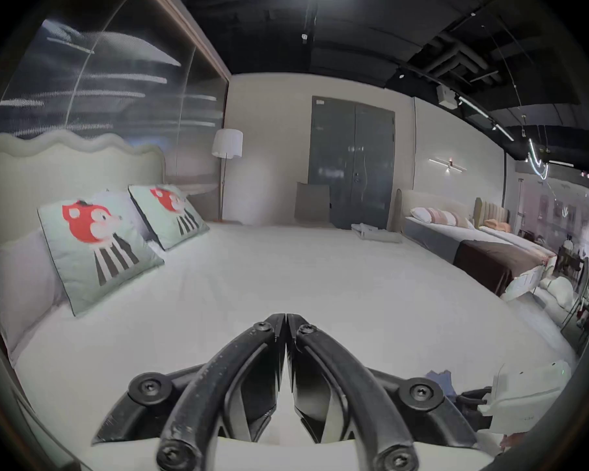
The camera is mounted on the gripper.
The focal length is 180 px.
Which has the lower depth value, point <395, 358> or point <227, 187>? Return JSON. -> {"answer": "point <395, 358>"}
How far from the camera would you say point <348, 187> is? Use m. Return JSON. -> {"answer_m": 2.80}
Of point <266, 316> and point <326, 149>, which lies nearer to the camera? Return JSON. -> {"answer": "point <266, 316>"}
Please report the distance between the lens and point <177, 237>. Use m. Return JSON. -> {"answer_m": 0.81}
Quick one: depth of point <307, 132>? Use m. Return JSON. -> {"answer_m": 2.55}
